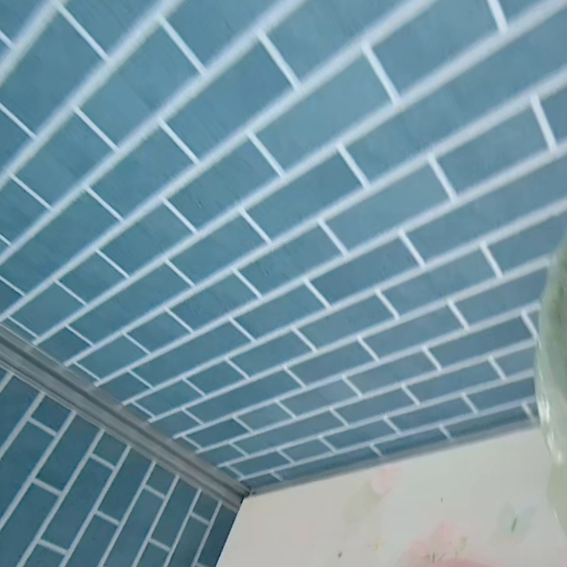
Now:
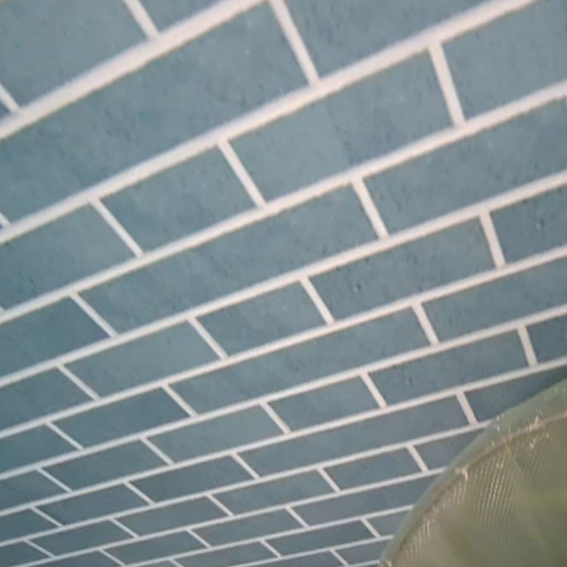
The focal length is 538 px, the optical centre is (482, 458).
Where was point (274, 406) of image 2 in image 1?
[442, 162]
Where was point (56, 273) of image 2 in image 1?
[248, 7]
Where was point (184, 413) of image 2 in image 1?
[359, 184]
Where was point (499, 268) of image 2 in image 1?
out of view
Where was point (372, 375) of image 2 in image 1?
[543, 104]
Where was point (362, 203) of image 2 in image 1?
out of view
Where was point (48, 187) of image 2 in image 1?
out of view
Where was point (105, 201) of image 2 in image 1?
out of view
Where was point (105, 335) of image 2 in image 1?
[289, 87]
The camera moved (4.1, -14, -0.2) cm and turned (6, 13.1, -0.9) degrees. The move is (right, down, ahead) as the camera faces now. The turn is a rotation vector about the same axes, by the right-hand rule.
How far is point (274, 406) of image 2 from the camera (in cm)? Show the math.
In image 1: (442, 162)
Lens distortion: small, but non-square pixels can throw off triangulation
Depth by eye ~ 43.9 cm
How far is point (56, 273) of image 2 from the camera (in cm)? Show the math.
In image 1: (248, 7)
Lens distortion: small, but non-square pixels can throw off triangulation
Depth by eye ~ 35.0 cm
